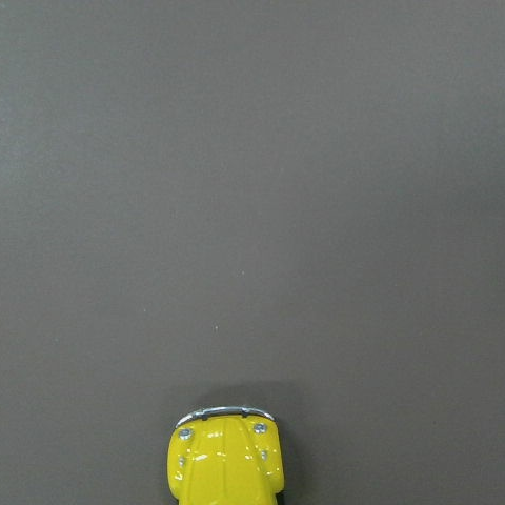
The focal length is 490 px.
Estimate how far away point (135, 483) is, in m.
0.220
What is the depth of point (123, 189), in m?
0.239
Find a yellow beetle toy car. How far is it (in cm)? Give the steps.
Location: (225, 462)
Edge pixels: (167, 455), (280, 455)
Size in pixels = 280 − 167 = 113 px
Real size ≈ 4.6 cm
Depth = focal length × real size / size in pixels = 490 × 4.6 / 113 = 19.9 cm
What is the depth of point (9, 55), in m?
0.250
